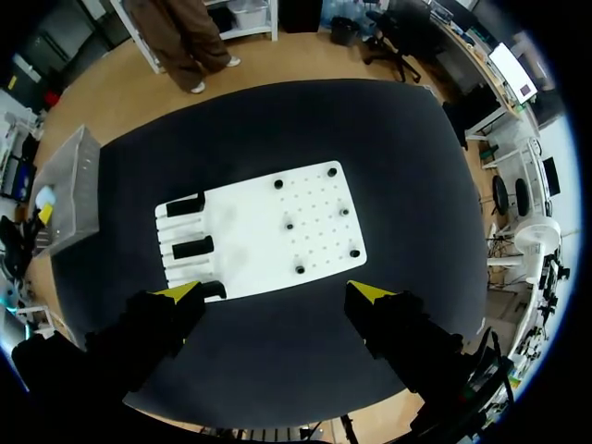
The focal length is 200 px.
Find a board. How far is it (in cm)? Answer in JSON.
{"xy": [259, 232], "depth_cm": 26.5}
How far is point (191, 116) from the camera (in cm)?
29.8
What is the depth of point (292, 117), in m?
0.299
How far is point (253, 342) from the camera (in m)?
0.247
